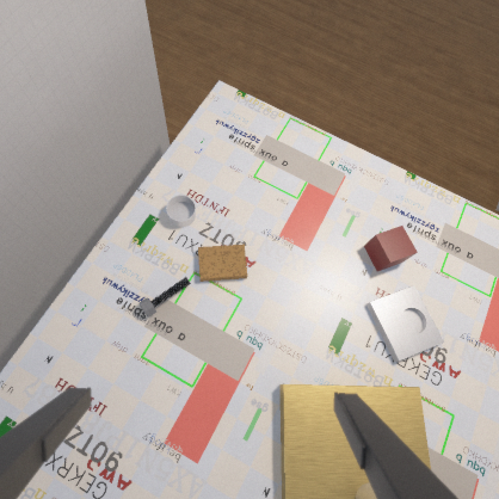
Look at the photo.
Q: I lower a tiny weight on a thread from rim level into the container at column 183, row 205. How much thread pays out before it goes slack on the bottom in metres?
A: 0.015
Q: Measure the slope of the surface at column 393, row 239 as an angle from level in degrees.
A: 0
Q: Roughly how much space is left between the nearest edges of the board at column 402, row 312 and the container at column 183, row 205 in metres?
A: 0.244
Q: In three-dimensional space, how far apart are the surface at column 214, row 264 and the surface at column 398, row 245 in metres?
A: 0.226
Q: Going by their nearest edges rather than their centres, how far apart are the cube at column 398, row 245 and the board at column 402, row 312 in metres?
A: 0.033
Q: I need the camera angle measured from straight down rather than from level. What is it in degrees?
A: 22
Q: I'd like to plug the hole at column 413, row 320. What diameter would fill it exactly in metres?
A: 0.032
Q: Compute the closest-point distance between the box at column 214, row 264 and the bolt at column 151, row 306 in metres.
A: 0.012
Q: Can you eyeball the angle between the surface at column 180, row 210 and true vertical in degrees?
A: 90
